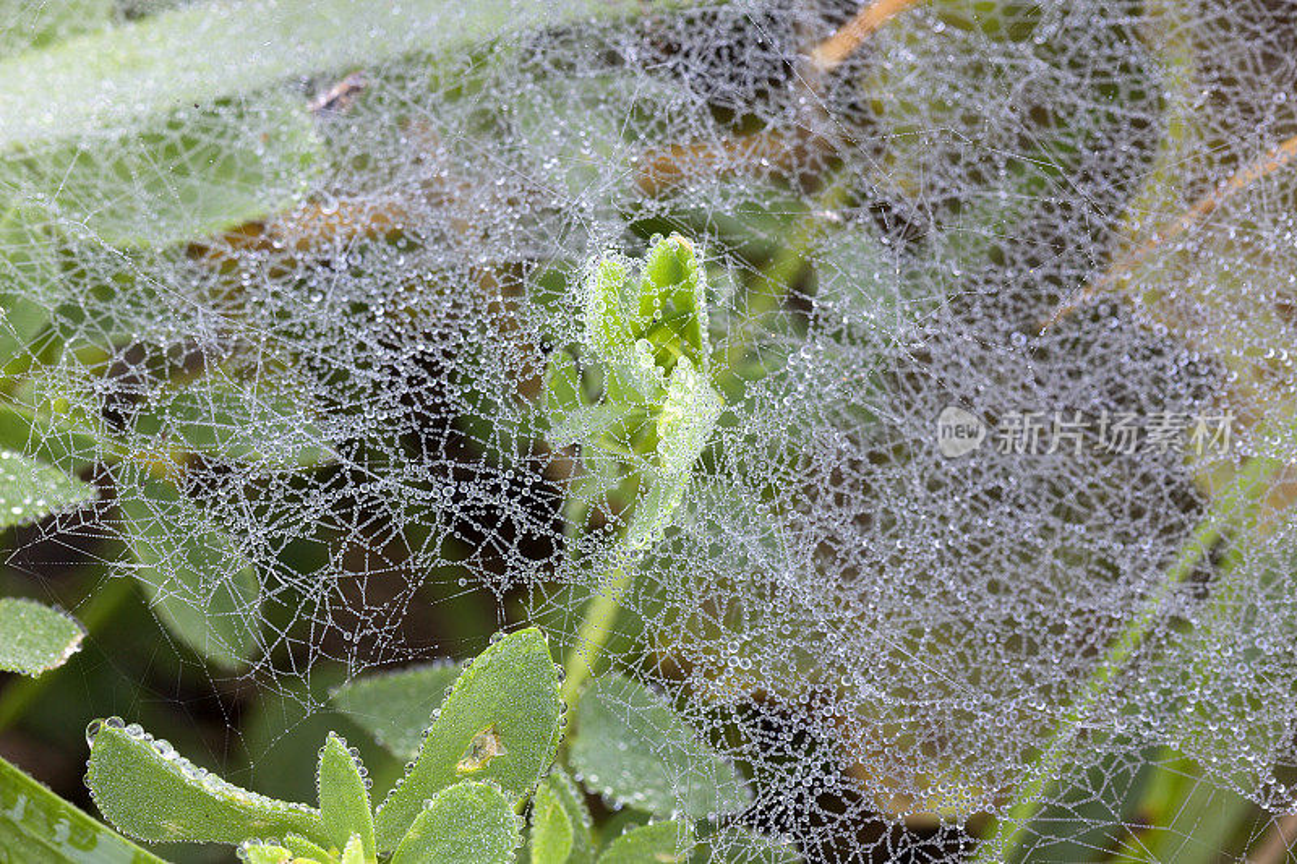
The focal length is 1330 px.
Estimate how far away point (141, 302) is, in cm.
9.3
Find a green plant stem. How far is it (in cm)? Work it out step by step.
Location: (1122, 654)
Edges: (980, 861), (1262, 459)
Apparent size = √((1262 − 980)² + (861 − 459)²) = 491 px
True size ≈ 3.6 cm
Distance from the camera = focal length × true size ÷ apparent size = 1330 × 3.6 ÷ 491 = 9.8 cm
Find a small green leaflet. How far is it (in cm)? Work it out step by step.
Location: (485, 730)
Edges: (380, 848), (552, 658)
Apparent size = √((552 − 380)² + (848 − 658)²) = 256 px
True size ≈ 1.4 cm
Distance from the camera = focal length × true size ÷ apparent size = 1330 × 1.4 ÷ 256 = 7.3 cm
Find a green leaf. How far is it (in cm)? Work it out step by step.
Location: (179, 793)
Edges: (89, 762), (323, 837)
Apparent size = √((323 − 89)² + (837 − 762)²) = 246 px
True size ≈ 1.3 cm
Distance from the camera = focal length × true size ÷ apparent size = 1330 × 1.3 ÷ 246 = 7.0 cm
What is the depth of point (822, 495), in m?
0.093
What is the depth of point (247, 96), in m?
0.100
